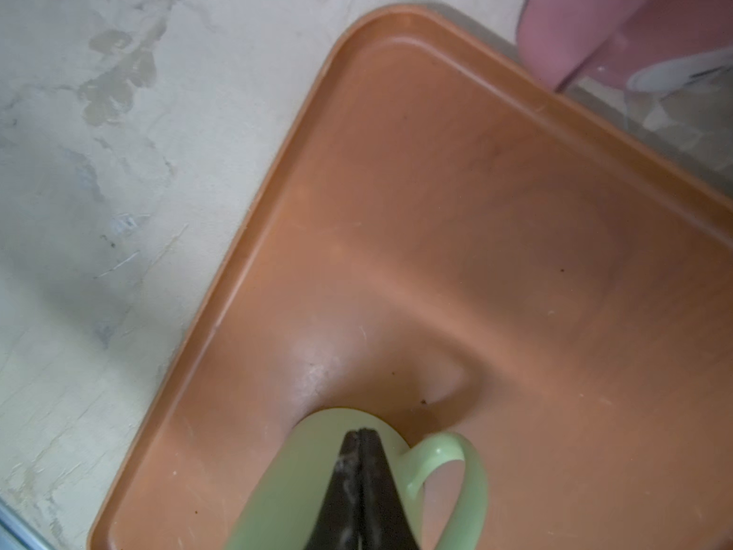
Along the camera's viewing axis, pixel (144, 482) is 210 millimeters out.
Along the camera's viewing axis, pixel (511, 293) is 151 millimeters out.
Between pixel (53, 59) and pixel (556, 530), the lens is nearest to pixel (556, 530).
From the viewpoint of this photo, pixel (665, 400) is 144 millimeters away.
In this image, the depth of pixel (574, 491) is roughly 157 millimeters.
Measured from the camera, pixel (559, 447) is 155 millimeters away.
